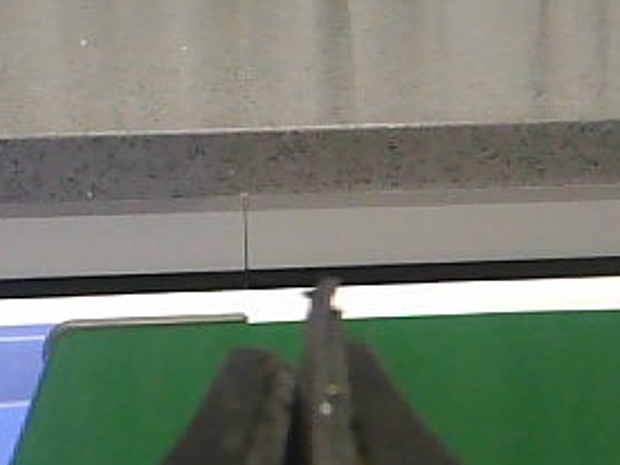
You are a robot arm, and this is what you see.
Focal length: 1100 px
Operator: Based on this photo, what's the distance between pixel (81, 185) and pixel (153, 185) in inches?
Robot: Around 1.5 inches.
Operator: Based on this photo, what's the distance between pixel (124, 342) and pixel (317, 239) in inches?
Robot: Around 8.5 inches.
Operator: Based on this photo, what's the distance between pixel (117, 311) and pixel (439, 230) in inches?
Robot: Around 7.3 inches.
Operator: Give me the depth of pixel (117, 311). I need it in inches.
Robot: Around 23.8 inches.
